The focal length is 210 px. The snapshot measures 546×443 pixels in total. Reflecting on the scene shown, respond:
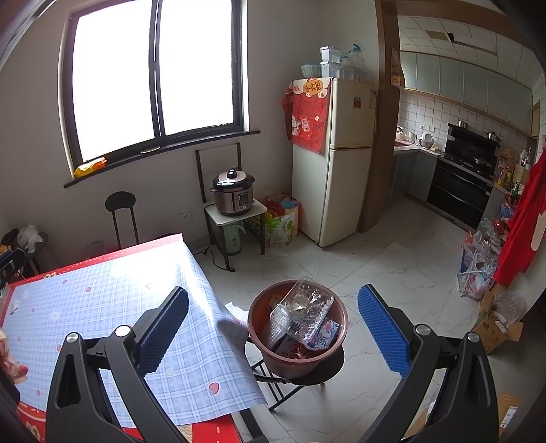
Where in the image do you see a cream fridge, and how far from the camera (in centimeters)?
[336, 160], 137.1 centimeters

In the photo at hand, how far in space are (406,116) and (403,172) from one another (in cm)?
128.4

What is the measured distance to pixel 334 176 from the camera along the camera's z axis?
143.6 centimetres

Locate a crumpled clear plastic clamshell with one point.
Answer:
(302, 315)

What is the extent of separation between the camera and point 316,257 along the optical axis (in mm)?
1726

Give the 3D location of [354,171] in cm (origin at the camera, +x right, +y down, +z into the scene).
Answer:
(65.6, -43.7, 153.5)

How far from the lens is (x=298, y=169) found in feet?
5.699

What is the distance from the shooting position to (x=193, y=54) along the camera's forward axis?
1.125 m

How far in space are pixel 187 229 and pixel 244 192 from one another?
0.684 metres

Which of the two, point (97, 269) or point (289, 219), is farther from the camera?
point (289, 219)

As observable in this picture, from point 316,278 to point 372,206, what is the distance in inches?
36.75

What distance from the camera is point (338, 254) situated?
174.1 centimetres

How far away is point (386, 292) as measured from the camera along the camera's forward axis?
135.5cm

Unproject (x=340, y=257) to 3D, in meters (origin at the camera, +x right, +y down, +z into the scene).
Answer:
(0.584, 0.258, 1.714)

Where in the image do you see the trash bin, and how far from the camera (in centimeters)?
(336, 332), 48.5 centimeters

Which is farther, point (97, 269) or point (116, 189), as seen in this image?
point (116, 189)

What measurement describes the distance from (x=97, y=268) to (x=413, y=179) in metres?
3.481

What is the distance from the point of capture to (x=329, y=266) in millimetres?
1624

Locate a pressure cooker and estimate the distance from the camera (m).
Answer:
(233, 196), 1.341 m

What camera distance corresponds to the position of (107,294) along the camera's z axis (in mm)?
492

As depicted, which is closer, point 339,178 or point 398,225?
point 339,178
